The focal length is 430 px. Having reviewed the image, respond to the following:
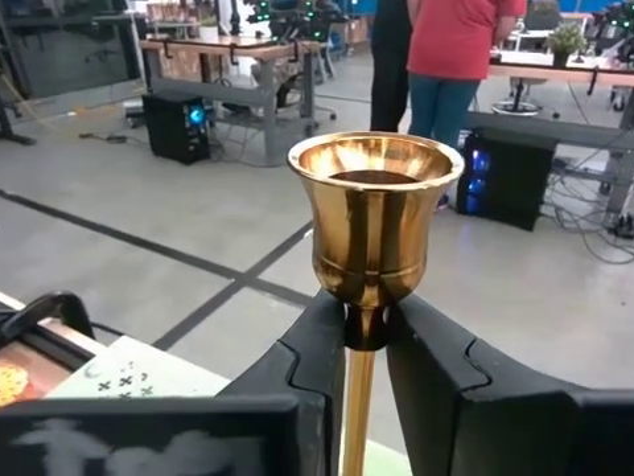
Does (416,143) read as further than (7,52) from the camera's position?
No

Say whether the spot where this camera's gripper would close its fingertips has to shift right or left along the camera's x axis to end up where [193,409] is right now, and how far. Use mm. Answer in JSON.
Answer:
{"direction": "left", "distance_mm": 24}

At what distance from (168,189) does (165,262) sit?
863 mm

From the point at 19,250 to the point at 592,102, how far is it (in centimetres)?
448.2

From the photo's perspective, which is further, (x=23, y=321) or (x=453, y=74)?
(x=453, y=74)

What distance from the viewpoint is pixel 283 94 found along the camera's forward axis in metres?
3.331

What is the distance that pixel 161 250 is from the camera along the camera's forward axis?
220.4 cm

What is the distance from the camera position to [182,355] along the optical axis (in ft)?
5.240

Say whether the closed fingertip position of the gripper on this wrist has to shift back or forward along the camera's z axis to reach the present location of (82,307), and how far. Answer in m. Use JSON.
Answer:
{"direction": "forward", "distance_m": 0.420}

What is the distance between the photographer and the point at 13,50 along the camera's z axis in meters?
3.978

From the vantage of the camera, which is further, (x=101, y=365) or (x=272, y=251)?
(x=272, y=251)

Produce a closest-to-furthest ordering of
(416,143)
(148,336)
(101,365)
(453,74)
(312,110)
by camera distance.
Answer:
(416,143)
(101,365)
(148,336)
(453,74)
(312,110)

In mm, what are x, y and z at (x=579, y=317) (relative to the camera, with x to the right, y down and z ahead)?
(1091, 332, 1742)

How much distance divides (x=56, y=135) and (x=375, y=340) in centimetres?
446.9

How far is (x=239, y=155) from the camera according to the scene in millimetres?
3311

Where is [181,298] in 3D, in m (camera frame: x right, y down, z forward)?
(-0.584, 0.259, 1.879)

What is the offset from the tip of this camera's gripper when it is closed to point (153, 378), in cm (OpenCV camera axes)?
(-10.6, 6.1, 13.5)

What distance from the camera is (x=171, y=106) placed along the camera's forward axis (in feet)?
9.990

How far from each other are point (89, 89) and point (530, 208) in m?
4.460

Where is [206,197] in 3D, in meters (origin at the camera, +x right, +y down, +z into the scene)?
(-0.693, -0.255, 2.734)

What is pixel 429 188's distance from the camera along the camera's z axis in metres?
0.083

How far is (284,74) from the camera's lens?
3229 mm

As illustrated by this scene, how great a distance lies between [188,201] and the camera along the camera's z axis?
2679mm

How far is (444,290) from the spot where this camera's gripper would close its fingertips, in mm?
1907

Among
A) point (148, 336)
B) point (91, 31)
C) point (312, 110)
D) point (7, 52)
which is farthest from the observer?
point (91, 31)

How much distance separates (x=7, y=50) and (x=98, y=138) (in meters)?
1.228

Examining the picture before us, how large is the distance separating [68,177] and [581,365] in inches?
125.47
